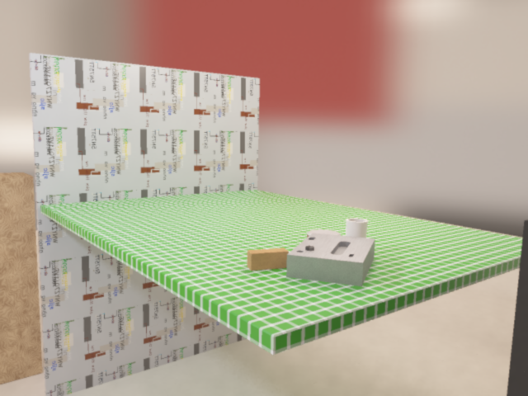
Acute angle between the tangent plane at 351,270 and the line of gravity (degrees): 0
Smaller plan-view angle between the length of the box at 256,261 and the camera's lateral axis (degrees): 19
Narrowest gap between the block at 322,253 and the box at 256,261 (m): 0.014
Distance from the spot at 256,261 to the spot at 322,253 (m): 0.135
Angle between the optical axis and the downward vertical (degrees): 82
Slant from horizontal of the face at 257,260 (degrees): 90
